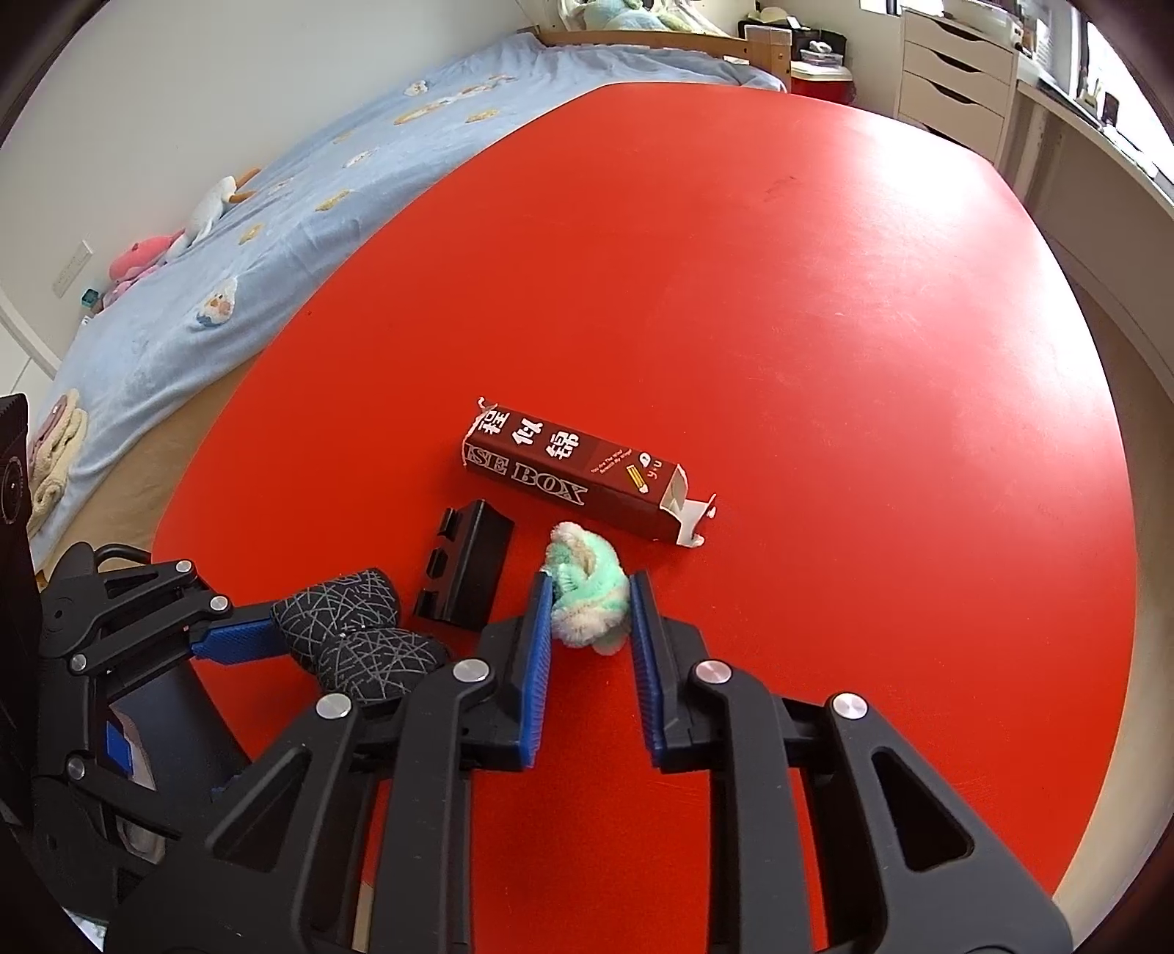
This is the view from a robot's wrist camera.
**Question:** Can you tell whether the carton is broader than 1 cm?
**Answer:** yep

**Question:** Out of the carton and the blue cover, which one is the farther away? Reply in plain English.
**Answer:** The blue cover is the more distant one.

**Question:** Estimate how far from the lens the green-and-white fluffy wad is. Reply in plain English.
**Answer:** 11.5 cm.

